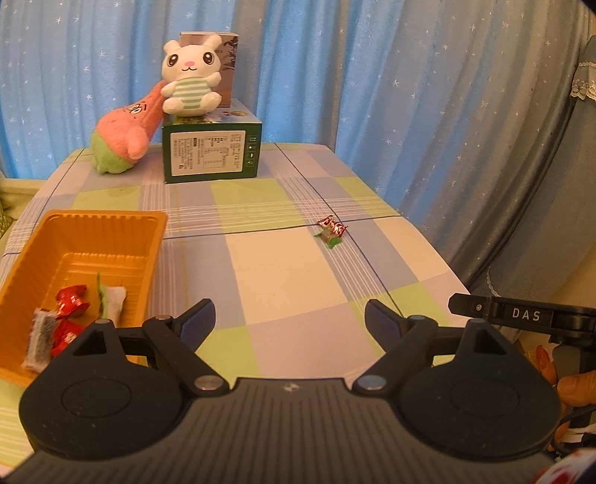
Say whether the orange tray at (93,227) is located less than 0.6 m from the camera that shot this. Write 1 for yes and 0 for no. 1
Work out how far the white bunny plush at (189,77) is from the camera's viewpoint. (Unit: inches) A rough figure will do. 18
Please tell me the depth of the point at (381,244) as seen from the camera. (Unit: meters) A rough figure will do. 0.49
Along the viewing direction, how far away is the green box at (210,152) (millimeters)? 529
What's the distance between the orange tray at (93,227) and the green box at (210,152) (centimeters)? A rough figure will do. 28
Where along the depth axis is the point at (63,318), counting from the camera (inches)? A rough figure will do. 9
